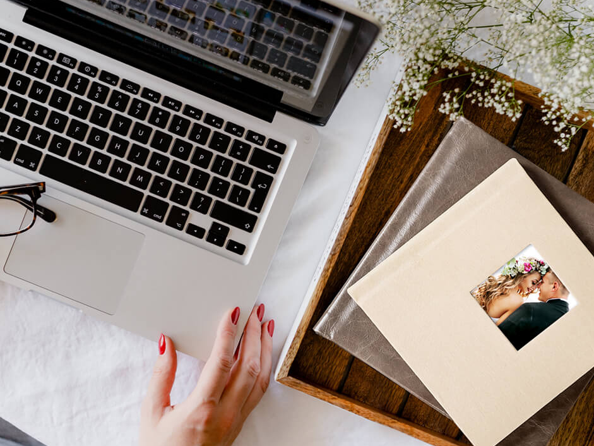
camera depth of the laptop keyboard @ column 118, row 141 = 24.4 inches.
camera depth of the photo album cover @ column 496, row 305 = 22.5 inches.
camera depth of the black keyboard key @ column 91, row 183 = 24.5 inches.
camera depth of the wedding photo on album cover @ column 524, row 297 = 22.4 inches.
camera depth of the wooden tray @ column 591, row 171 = 23.6 inches.
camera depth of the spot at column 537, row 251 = 22.4 inches.
